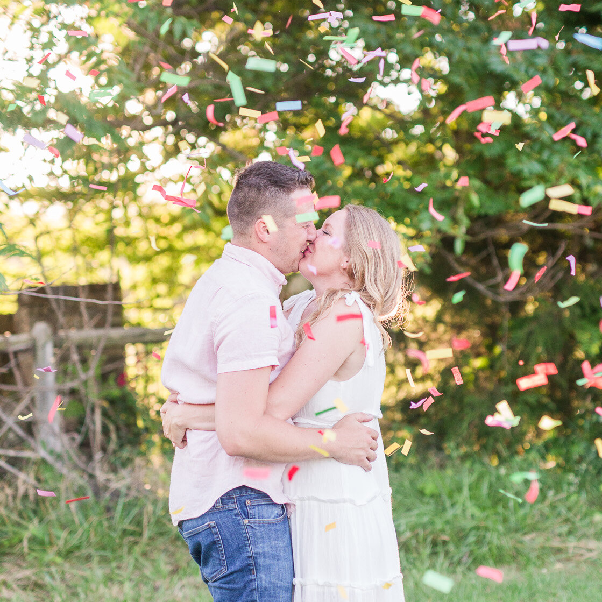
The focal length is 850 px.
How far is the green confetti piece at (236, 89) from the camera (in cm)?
398.0
